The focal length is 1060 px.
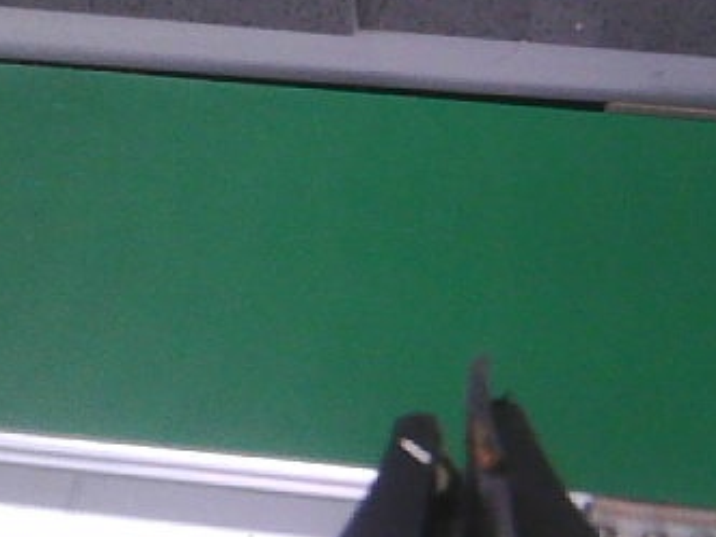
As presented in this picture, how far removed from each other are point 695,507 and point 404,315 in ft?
0.35

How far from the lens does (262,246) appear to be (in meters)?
0.37

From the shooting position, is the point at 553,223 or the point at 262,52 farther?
the point at 262,52

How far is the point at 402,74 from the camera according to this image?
0.46m

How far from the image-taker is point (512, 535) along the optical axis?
0.09m

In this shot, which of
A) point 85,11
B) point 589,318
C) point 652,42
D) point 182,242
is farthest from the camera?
point 85,11

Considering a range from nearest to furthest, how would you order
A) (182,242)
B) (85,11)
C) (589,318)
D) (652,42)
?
(589,318) → (182,242) → (652,42) → (85,11)

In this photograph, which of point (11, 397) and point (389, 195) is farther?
point (389, 195)

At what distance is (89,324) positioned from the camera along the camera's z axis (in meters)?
0.36

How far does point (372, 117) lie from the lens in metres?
0.39

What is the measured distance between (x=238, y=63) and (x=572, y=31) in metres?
0.15

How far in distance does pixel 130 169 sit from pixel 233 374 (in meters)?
0.09

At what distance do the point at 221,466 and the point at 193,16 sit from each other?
0.20 metres

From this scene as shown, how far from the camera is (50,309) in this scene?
360 mm

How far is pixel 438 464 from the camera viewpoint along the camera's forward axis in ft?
0.33

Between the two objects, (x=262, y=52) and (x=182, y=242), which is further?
(x=262, y=52)

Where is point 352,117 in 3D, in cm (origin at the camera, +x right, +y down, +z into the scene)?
(-0.2, -5.6, 39.2)

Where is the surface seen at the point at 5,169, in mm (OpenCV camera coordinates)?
(-126, -36, 393)

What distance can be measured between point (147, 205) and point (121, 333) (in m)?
0.05

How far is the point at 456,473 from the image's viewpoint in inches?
3.93

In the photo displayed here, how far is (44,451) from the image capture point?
338 millimetres

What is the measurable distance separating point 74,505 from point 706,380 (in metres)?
0.23

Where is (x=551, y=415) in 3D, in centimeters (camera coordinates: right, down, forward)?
(5.9, 4.5, 32.5)
